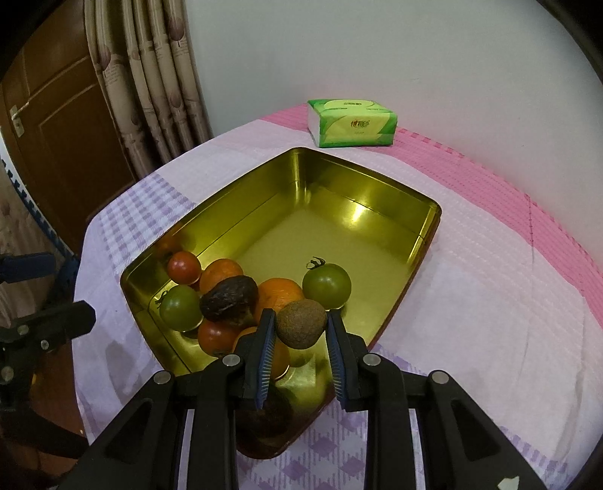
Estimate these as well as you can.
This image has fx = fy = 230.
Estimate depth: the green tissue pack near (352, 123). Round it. Looks like 31 cm.
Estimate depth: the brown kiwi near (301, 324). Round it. Looks like 11 cm.
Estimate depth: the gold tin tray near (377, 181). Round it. Looks like 21 cm.
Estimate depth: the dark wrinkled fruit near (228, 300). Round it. Looks like 13 cm.
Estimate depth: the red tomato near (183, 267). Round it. Looks like 18 cm.
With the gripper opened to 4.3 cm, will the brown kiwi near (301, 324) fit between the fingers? yep
